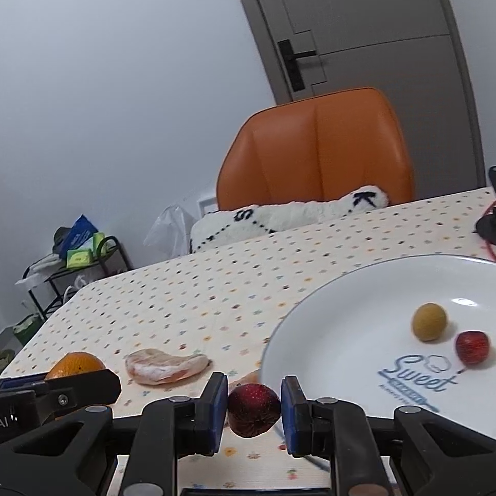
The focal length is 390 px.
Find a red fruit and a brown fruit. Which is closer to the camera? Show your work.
Red fruit: pixel (252, 402), depth ≈ 12.4 cm
Brown fruit: pixel (429, 321), depth ≈ 25.4 cm
Compare the depths: 12.4 < 25.4
Answer: red fruit
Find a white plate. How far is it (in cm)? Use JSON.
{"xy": [349, 345], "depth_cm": 28.6}
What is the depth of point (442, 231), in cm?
40.2
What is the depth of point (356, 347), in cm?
28.4
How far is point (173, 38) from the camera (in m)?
1.433
